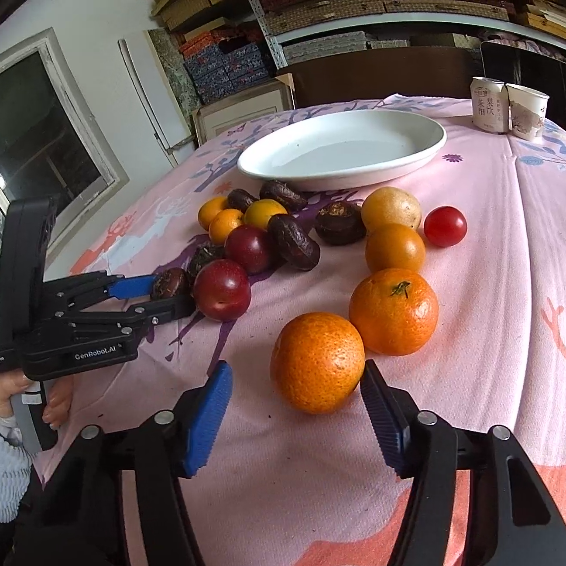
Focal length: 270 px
To check whether a tray fits between them, you run a ruler from the orange @ [318, 357] toward the small red tomato @ [444, 225]. Which way in the picture does it point, left or right?
Answer: right
In the camera's view, which way would the small red tomato @ [444, 225] need to slide to line up with the orange @ [318, 357]: left or right?
Answer: left
